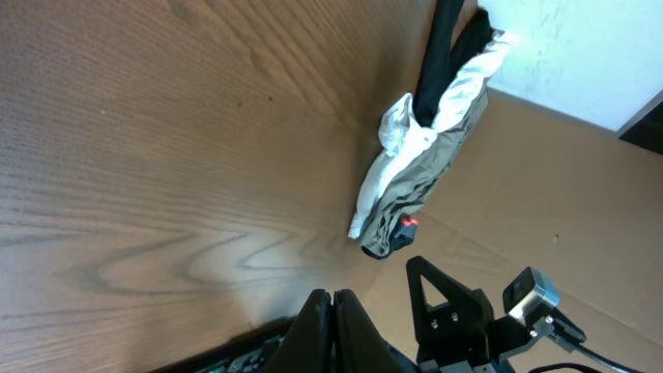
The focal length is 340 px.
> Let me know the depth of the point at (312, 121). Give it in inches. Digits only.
16.6
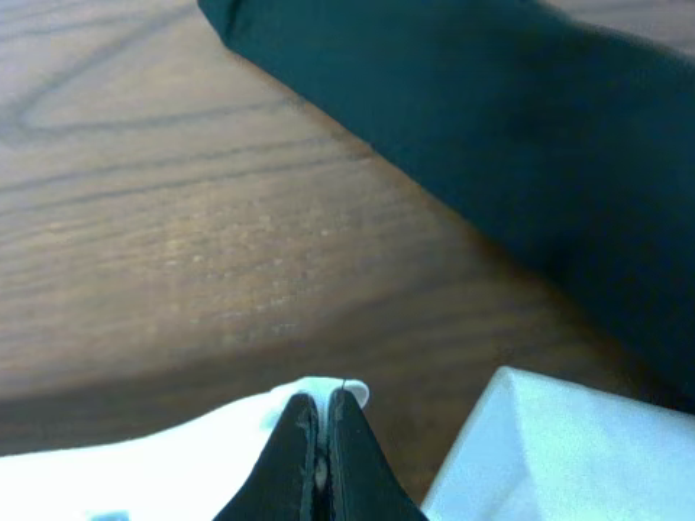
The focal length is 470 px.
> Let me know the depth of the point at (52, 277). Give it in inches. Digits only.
6.8
